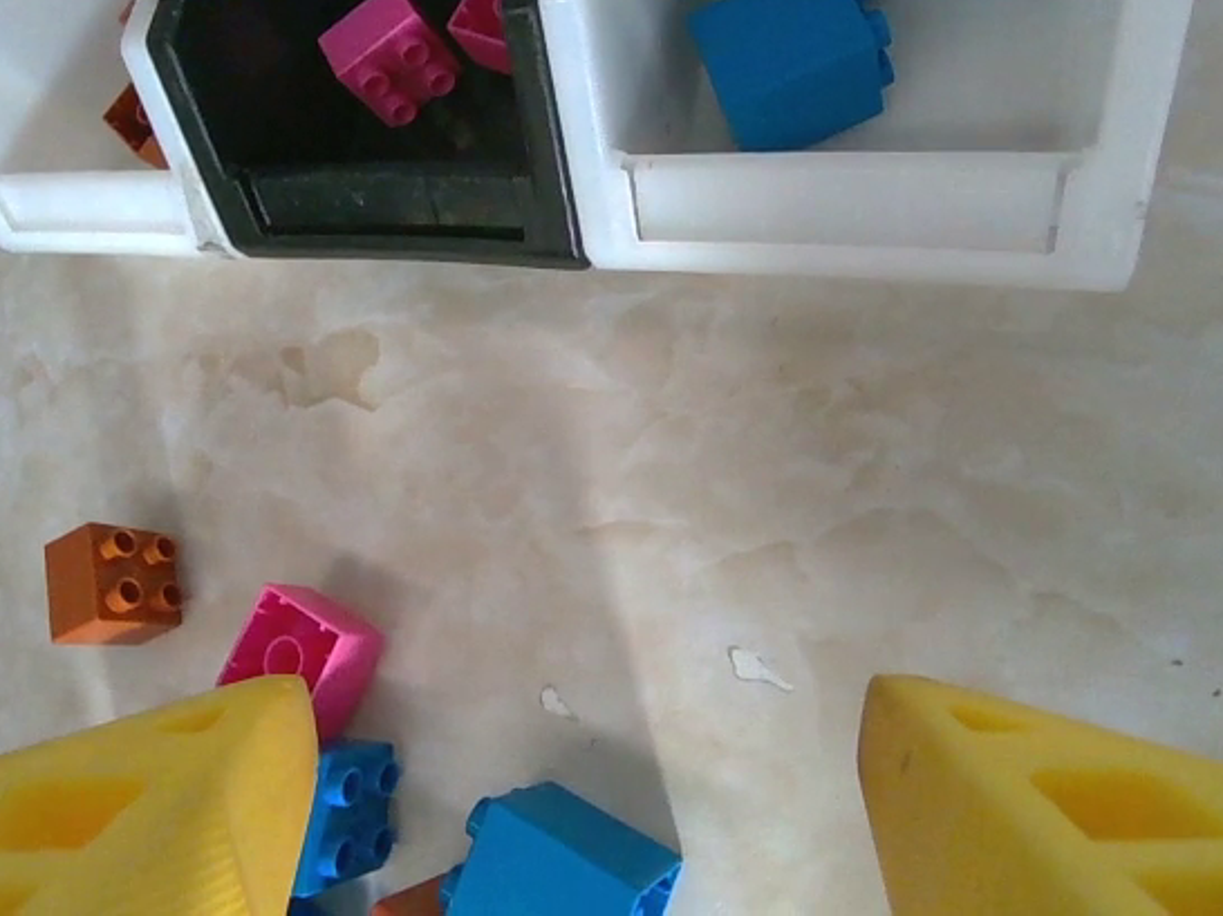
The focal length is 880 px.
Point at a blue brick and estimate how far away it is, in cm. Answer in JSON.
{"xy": [549, 854], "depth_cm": 18.6}
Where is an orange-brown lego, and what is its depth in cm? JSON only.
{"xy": [113, 578], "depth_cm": 26.3}
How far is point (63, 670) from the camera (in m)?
0.294
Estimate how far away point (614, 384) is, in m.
0.245
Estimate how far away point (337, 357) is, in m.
0.285
